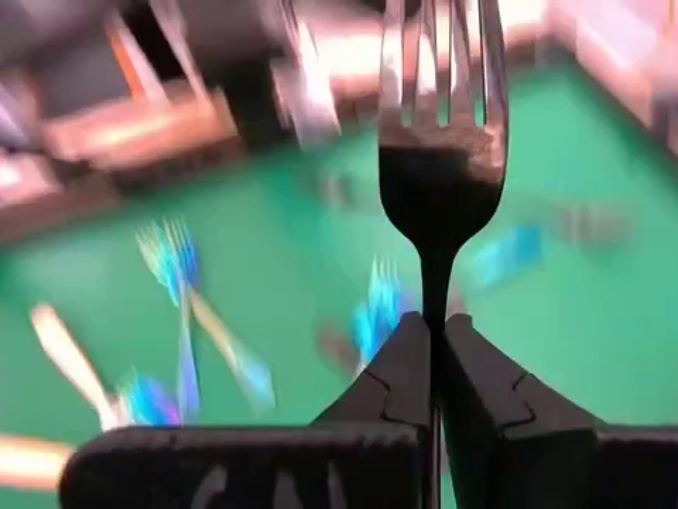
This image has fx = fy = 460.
Seen from the camera, the surface at (448, 345) lies at a depth of 3.3 inches.
The depth of the surface at (629, 163) is 17.3 inches.
From the lens, the surface at (619, 378) is about 12.8 inches away.
Of the two, the surface at (592, 323) and the surface at (375, 255), the one nearest the camera is the surface at (592, 323).
Of the surface at (534, 310) and the surface at (318, 119), the shallower in depth is the surface at (534, 310).
The actual distance between the surface at (629, 163) and the surface at (318, 119) is close to 13.6 inches.
distance from the surface at (448, 345) to the surface at (592, 323) is roughly 13.1 inches
